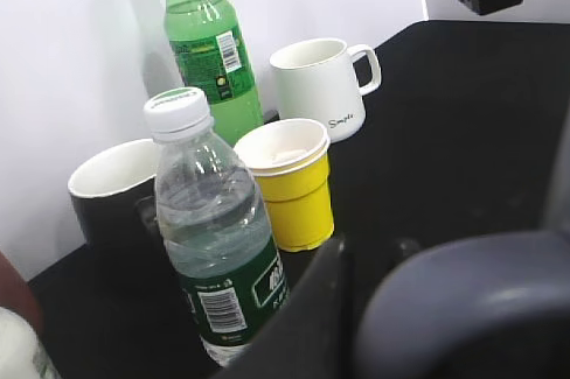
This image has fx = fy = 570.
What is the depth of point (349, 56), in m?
0.609
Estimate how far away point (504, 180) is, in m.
0.472
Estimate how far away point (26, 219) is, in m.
0.476
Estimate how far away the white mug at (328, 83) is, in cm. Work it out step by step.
Real size ≈ 10.5 cm
Endpoints: (271, 59), (361, 98)
Size in the image = sqrt((361 - 271)^2 + (98 - 59)^2) = 98 px
Depth = focal length * real size / size in the image = 570 * 10.5 / 98 = 61.1 cm
